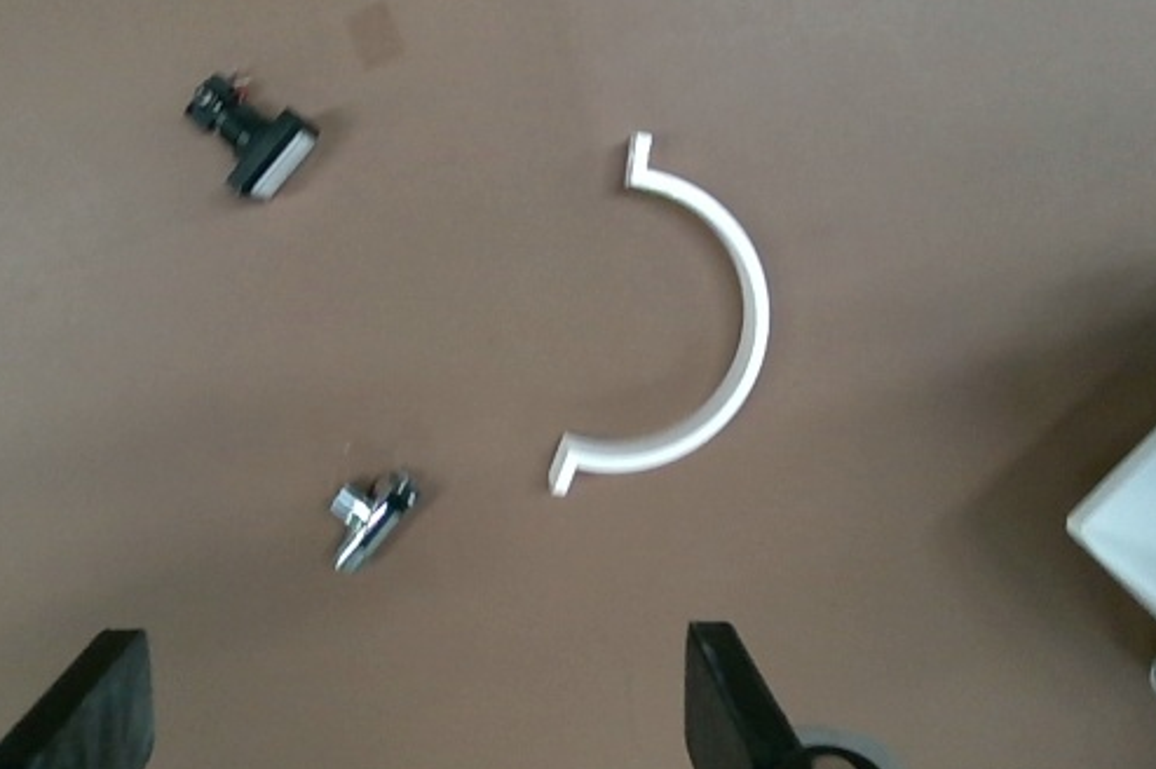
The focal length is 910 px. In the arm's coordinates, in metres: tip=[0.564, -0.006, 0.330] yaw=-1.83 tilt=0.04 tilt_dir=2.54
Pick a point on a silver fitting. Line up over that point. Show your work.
Silver fitting: pixel (376, 505)
Where the gripper would land: (471, 337)
Error right in the image: about -0.054 m
Error up in the image: about -0.089 m
Image right, in the arm's axes = (cos(yaw), sin(yaw)) = (cos(-1.83), sin(-1.83)) = (-0.256, -0.967)
Image up, in the arm's axes = (-sin(yaw), cos(yaw)) = (0.967, -0.256)
Move = error right * image right + error up * image up = -0.054 * (-0.256, -0.967) + (-0.089) * (0.967, -0.256) = (-0.072, 0.075) m
Goal = tip + move = (0.564, -0.006) + (-0.072, 0.075) = (0.492, 0.069) m
Distance to move = sqrt((-0.072)^2 + 0.075^2) = 0.104 m
Lined up already (within 0.02 m)? 0.104 >= 0.02, so no
